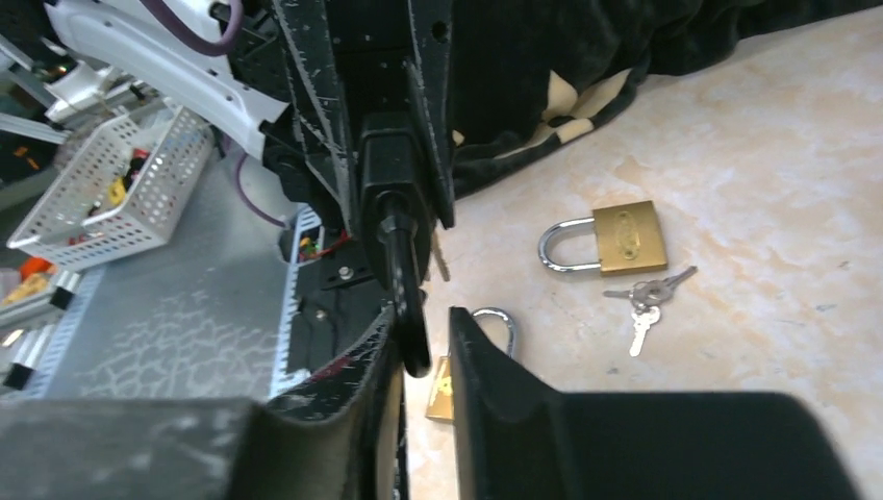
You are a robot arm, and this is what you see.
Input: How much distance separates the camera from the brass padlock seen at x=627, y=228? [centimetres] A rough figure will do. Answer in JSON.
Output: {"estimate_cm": 37}
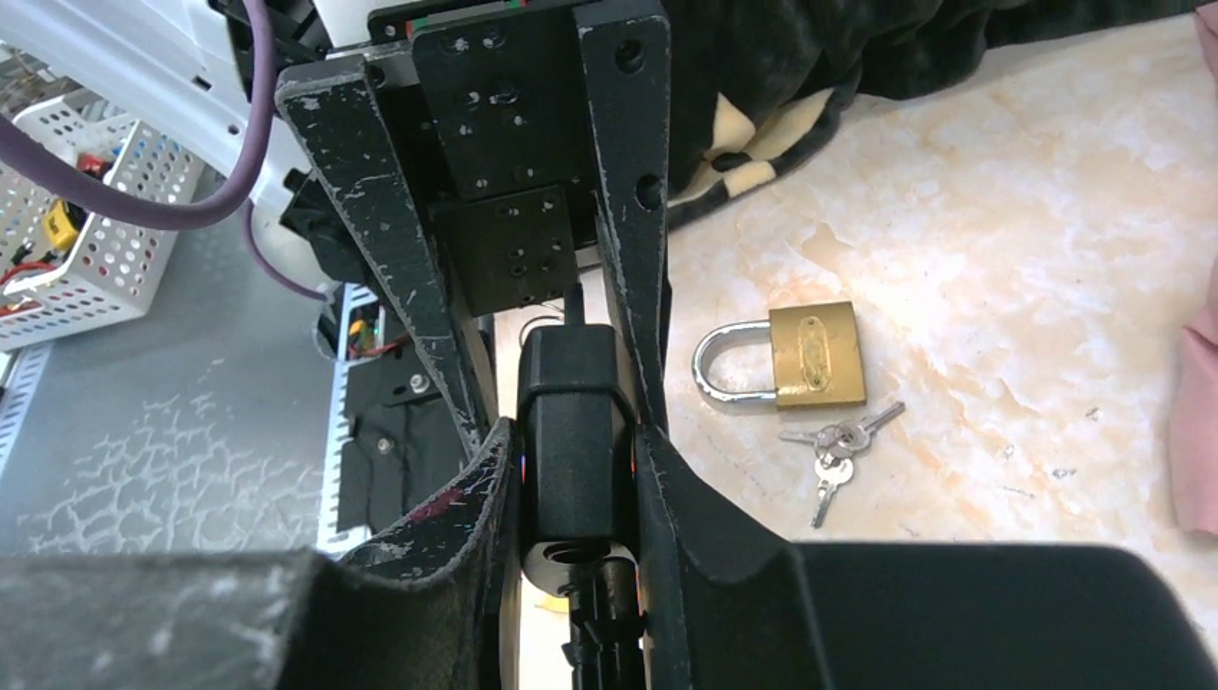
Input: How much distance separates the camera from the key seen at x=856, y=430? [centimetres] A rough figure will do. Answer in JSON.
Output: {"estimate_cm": 35}
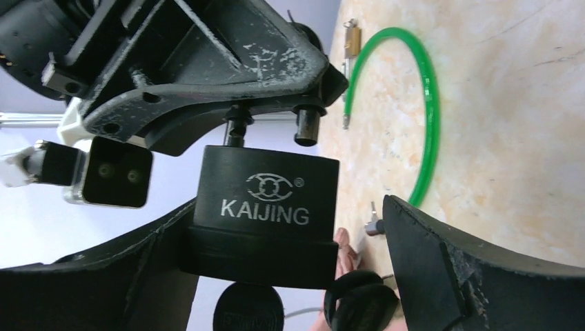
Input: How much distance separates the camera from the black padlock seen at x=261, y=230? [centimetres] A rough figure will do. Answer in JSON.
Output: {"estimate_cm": 10}
